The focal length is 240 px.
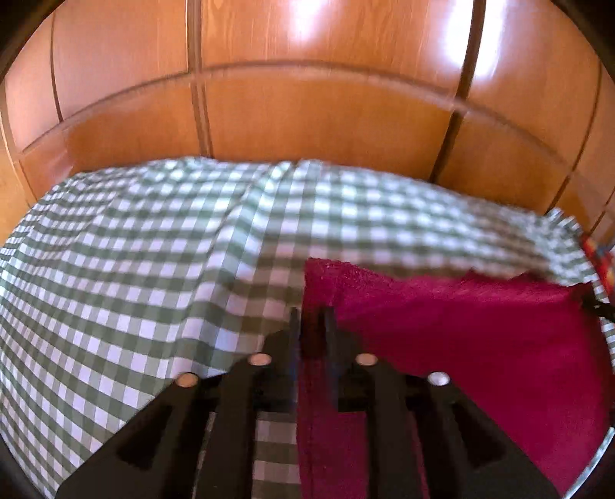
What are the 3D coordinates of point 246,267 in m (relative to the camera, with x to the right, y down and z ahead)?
(-0.049, 0.007, 0.193)

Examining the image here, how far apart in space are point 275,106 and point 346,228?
218 millimetres

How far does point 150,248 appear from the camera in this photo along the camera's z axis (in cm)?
20.4

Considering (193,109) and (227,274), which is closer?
(227,274)

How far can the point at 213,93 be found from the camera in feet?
0.88

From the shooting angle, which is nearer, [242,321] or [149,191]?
[242,321]

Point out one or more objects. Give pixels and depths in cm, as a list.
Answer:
- red cloth [461,326]: 15.6 cm

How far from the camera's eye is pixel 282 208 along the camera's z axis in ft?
0.79

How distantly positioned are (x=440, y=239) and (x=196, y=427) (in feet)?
0.86

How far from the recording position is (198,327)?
142mm

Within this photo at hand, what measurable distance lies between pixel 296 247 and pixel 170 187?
192 millimetres

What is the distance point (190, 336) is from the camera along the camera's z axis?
137 millimetres

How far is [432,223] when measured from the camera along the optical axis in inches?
9.66

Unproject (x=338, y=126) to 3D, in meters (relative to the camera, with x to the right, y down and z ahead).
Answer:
(0.048, -0.196, 0.313)

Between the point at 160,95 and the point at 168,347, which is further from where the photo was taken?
the point at 160,95

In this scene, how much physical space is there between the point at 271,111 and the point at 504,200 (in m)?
0.49

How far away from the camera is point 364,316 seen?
6.27 inches

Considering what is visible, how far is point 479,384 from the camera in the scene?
13.5cm
